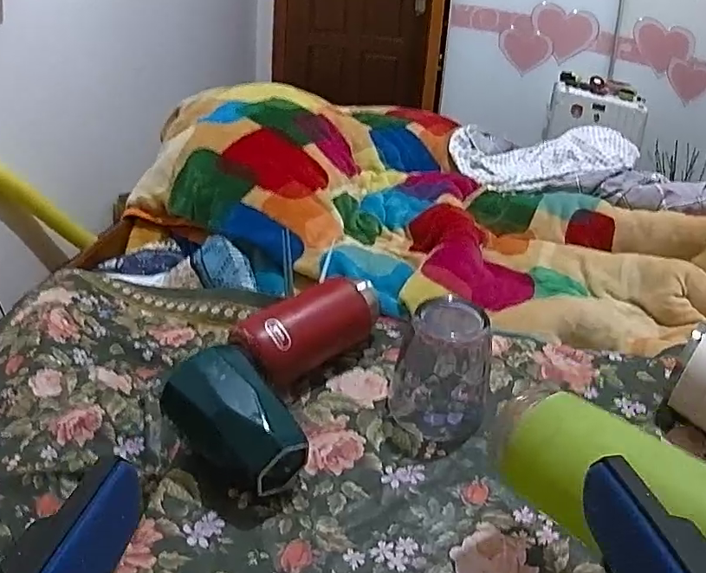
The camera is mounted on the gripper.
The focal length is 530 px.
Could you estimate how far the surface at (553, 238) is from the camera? 84.9 cm
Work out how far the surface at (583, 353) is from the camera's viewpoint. 45.1 cm
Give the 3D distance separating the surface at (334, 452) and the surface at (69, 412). 24.1 cm
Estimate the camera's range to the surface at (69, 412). 41.2 cm
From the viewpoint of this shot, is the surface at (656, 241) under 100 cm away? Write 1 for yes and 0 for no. 1
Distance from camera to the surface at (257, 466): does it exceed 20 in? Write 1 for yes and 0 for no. 0
